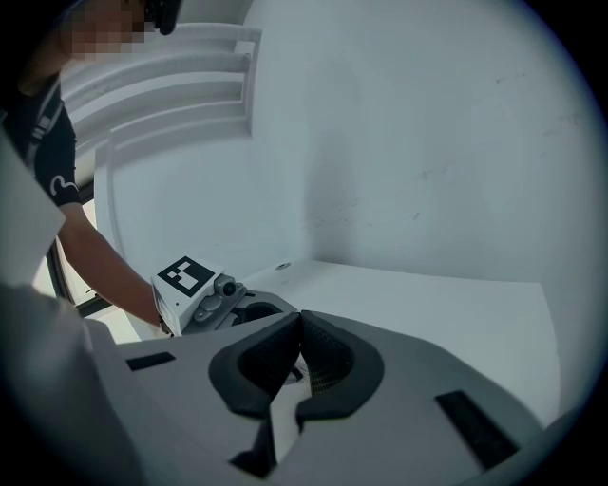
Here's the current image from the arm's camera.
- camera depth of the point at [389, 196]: 307 mm
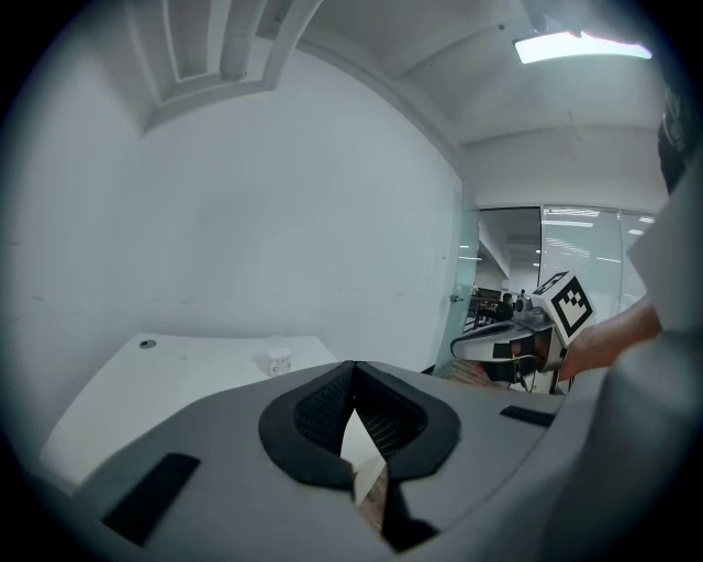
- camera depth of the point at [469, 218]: 1844 mm
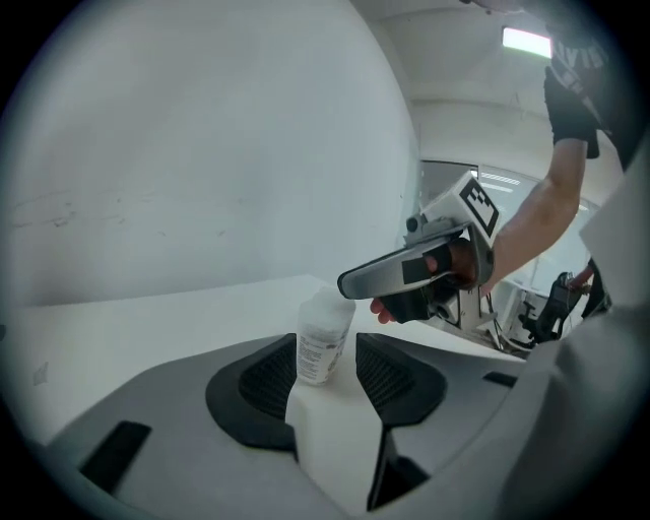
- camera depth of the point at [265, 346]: 74 mm
